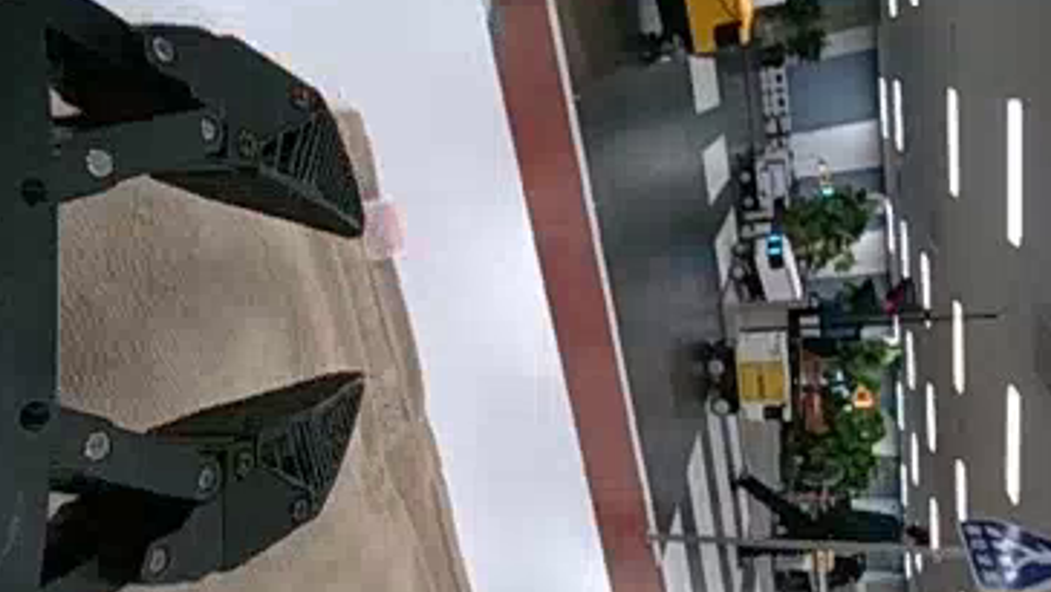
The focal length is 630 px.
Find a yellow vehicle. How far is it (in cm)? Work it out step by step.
Location: (705, 4)
Opposite edges: (659, 7), (752, 7)
Size in the image = 752 - 659 = 93 px
Actual size ~ 61.8 cm
Distance from the camera = focal length * actual size / size in the image = 630 * 61.8 / 93 = 418.6 cm
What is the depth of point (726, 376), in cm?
543.6
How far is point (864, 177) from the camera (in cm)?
1431.9
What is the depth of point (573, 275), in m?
2.855
